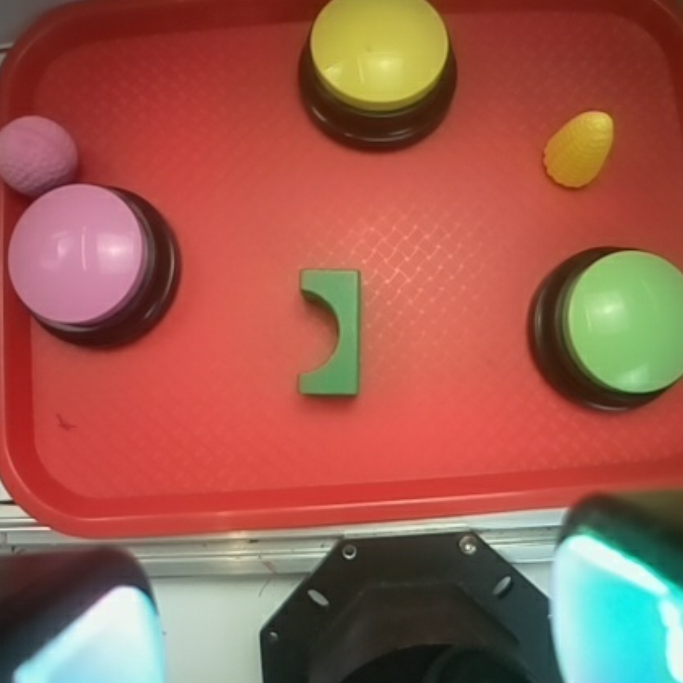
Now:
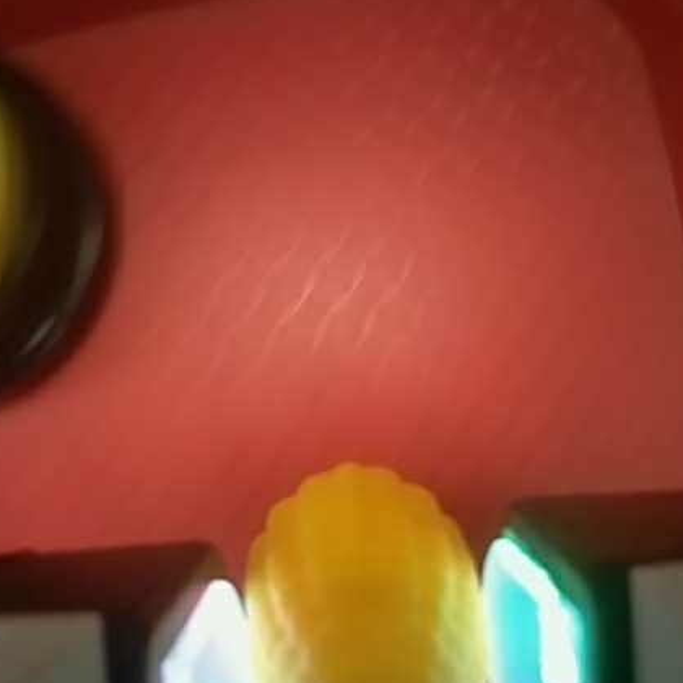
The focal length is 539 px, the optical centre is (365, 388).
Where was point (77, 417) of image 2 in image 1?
[437, 173]
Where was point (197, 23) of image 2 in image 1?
[507, 28]
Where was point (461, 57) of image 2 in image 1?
[613, 58]
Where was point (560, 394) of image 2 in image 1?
[645, 198]
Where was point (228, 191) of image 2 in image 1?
[514, 94]
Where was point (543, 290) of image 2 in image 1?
[641, 154]
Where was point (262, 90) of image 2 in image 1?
[532, 58]
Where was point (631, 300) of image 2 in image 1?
[679, 164]
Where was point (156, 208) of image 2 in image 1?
[483, 96]
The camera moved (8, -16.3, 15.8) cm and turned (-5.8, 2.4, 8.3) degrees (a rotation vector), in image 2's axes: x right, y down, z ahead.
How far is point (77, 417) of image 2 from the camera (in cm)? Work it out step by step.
Match in image 1: (437, 173)
Lens distortion: too large to triangulate
Depth ≈ 13.2 cm
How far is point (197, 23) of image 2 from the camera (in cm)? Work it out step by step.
Match in image 1: (507, 28)
Lens distortion: too large to triangulate
Depth ≈ 12.8 cm
